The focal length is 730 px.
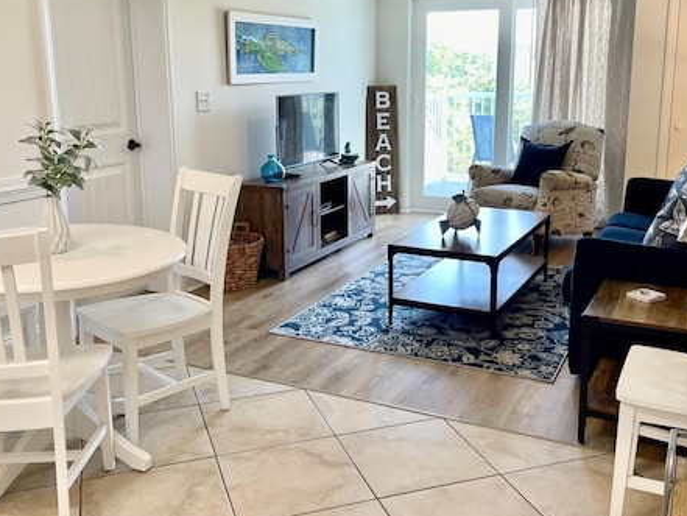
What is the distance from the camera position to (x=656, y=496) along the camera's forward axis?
8.05 ft

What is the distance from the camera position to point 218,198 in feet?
9.88

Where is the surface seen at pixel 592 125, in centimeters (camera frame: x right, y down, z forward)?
(214, -114, 619)

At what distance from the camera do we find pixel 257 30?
5113 millimetres

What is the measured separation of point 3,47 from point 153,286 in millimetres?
1607

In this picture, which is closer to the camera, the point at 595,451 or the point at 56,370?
the point at 56,370

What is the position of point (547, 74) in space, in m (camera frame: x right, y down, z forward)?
(1.77, -1.59, 6.22)

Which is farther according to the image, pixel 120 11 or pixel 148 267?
pixel 120 11

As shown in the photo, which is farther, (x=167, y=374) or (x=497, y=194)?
(x=497, y=194)

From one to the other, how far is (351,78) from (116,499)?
16.0 feet

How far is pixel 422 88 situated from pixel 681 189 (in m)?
3.54

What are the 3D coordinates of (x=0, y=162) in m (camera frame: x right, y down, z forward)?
(-1.64, -0.46, 3.50)

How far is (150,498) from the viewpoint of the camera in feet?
8.23

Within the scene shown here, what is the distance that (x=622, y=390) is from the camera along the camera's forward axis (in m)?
2.17

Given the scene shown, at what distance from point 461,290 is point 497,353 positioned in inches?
20.7

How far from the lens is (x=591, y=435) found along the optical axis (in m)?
2.85

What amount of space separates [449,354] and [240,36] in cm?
266

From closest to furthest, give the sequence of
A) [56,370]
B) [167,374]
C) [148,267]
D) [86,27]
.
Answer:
1. [56,370]
2. [148,267]
3. [167,374]
4. [86,27]

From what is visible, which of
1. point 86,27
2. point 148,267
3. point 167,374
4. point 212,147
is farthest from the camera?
point 212,147

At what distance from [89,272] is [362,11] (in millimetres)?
4871

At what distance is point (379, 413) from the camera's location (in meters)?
3.09

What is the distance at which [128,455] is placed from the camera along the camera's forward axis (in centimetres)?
269

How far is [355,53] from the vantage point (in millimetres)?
6653
